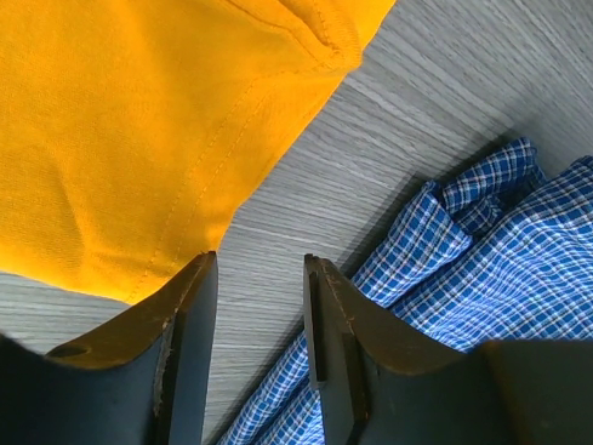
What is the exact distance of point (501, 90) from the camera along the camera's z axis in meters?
0.20

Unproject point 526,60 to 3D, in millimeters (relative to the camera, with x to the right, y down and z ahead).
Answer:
(92, -65, 191)

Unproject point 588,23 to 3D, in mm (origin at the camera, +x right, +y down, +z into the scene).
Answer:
(118, -80, 194)

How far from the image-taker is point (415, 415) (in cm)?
5.2

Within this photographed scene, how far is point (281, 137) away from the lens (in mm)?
155

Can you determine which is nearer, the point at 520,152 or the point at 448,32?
the point at 448,32

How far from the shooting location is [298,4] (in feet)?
0.41

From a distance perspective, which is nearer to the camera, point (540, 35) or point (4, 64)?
point (4, 64)

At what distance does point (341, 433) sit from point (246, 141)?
9.3 centimetres

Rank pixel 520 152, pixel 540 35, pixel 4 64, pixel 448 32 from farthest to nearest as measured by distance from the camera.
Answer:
pixel 520 152
pixel 540 35
pixel 448 32
pixel 4 64

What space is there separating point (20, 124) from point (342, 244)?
0.460 feet

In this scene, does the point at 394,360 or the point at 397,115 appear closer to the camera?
the point at 394,360

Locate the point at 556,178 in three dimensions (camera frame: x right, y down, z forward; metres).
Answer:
(0.107, -0.018, 0.201)

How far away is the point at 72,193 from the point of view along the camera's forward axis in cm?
13.0

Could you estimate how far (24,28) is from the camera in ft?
0.34

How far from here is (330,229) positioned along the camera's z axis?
206 millimetres

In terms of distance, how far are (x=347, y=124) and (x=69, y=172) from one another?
0.307ft

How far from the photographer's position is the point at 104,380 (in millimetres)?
48

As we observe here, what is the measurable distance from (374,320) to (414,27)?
0.350ft

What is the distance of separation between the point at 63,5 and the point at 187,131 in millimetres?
46

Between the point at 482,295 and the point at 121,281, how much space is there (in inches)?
5.86

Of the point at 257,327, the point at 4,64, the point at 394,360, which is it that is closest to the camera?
the point at 394,360

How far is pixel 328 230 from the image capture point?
0.20 metres
